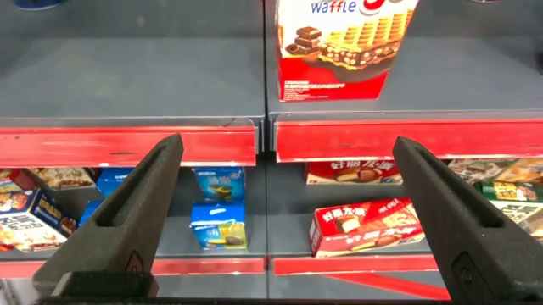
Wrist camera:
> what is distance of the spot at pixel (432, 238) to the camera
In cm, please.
9.7 centimeters from the camera.
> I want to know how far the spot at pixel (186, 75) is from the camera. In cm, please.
The camera is 28.7 centimeters from the spot at pixel (186, 75).
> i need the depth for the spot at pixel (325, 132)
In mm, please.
250 millimeters.
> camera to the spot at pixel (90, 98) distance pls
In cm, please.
Approximately 26.7 centimeters.
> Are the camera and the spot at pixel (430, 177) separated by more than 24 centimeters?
no
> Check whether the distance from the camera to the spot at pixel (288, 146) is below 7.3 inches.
no
